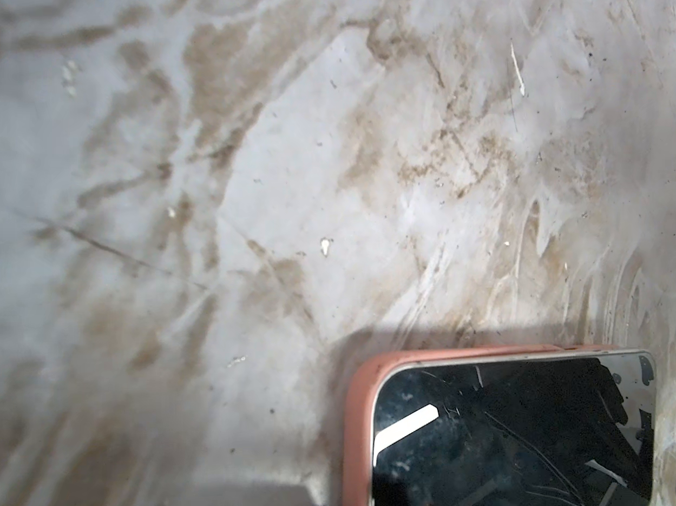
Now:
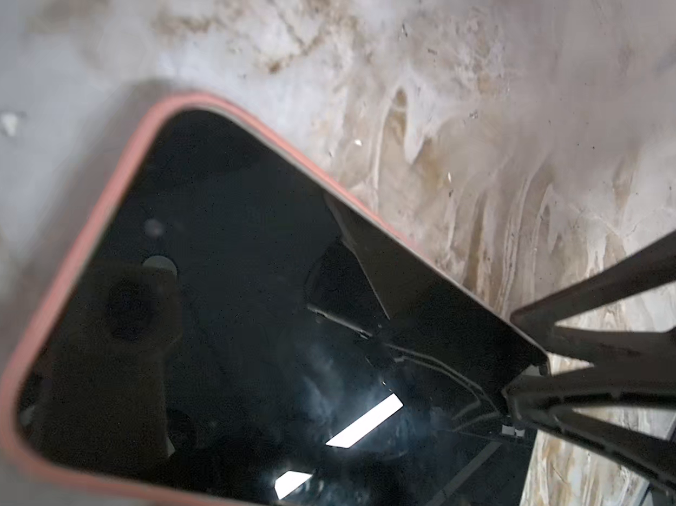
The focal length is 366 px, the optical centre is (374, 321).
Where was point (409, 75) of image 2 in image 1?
[542, 189]
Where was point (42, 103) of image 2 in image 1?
[341, 231]
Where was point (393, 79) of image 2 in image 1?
[531, 193]
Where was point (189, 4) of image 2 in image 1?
[417, 158]
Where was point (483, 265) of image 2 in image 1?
[588, 338]
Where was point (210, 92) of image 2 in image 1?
[424, 216]
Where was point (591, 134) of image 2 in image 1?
[672, 223]
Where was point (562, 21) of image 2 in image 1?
[650, 132]
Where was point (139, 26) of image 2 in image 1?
[391, 176]
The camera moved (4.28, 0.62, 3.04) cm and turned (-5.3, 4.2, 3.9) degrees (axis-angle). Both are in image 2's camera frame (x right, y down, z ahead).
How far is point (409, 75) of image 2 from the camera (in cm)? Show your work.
In image 1: (542, 189)
Lens distortion: small, but non-square pixels can throw off triangulation
Depth ≈ 12.0 cm
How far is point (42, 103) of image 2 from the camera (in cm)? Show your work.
In image 1: (341, 231)
Lens distortion: small, but non-square pixels can throw off triangulation
Depth ≈ 6.8 cm
